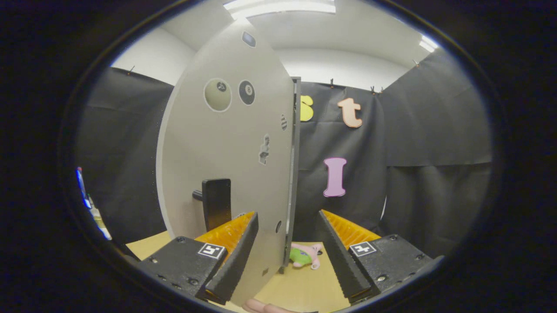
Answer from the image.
range to the point at <392, 134> (centimeters): 70.3
camera range to the point at <358, 147> (centimeters): 81.3
the point at <346, 126> z distance from camera (centimeters): 84.8
the point at <324, 183> range from camera (centimeters): 85.3
d(the point at <346, 126>, the point at <392, 134>) (centimeters): 34.0
